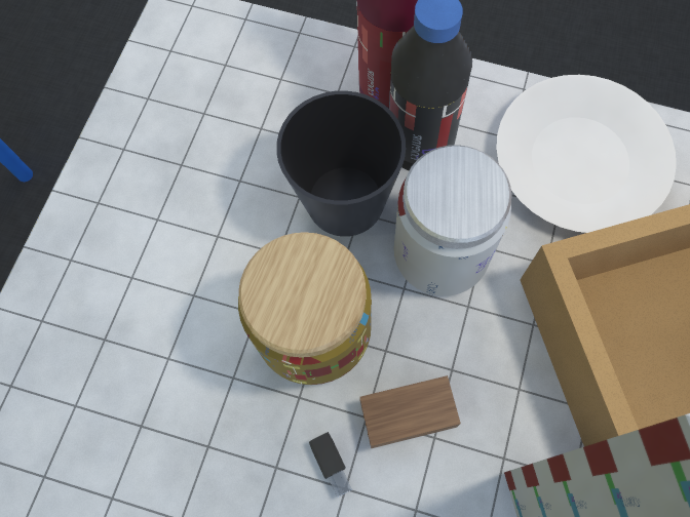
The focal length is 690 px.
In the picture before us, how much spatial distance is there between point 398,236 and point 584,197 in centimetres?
17.7

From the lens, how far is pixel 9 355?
0.539m

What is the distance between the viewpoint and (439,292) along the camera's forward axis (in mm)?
530

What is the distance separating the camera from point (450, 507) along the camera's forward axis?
19.23 inches

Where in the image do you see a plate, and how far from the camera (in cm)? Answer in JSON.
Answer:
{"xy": [585, 153], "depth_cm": 57.8}

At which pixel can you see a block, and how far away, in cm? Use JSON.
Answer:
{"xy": [410, 411], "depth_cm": 49.2}

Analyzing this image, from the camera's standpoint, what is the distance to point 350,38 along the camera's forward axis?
63.0cm

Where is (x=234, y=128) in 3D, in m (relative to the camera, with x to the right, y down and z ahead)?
(-0.094, -0.111, 0.601)

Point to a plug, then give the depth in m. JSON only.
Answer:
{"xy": [331, 463], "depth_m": 0.491}

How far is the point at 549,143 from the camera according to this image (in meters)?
0.582

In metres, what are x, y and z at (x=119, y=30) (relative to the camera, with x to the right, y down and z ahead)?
(-0.453, -0.460, 1.424)

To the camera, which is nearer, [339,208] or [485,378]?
[339,208]

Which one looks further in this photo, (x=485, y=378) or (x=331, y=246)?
(x=485, y=378)

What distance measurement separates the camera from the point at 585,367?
454 mm

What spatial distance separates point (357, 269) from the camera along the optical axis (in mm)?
449

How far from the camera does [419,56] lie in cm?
45.6

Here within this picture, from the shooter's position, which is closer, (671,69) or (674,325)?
(674,325)

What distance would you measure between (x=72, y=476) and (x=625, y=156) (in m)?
0.500

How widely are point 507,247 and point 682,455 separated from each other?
0.348 meters

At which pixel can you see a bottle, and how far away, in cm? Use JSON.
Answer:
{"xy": [430, 78], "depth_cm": 46.3}

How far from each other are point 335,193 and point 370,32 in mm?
132
